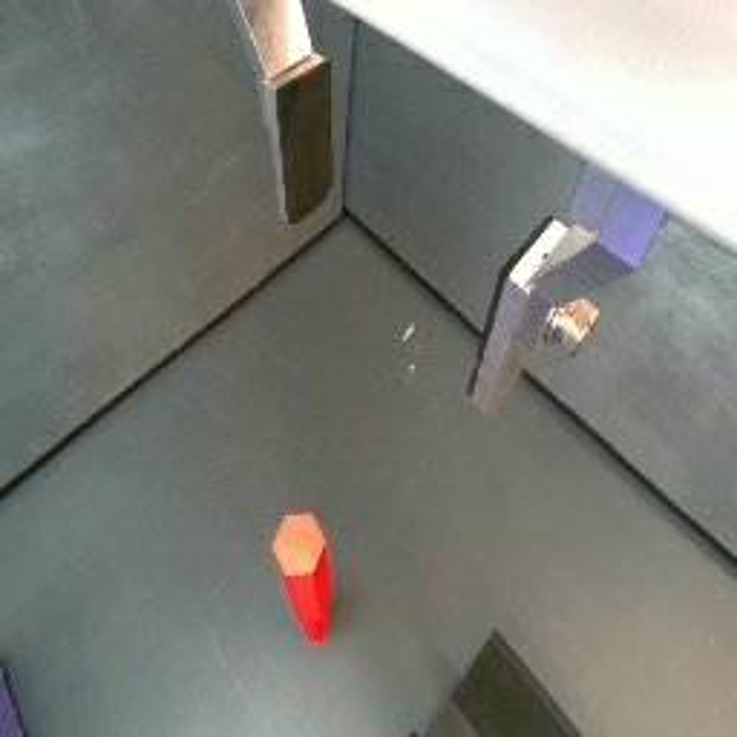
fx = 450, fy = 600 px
Question: Depth estimate for the spot at x=228, y=220, please.
Answer: 37.7 cm

Question: Depth estimate for the spot at x=194, y=413, please.
Answer: 34.0 cm

Question: Depth estimate for the spot at x=165, y=315, please.
Answer: 35.4 cm

Question: Depth estimate for the spot at x=395, y=401, please.
Answer: 34.5 cm

Question: Depth estimate for the spot at x=44, y=367, please.
Answer: 31.3 cm

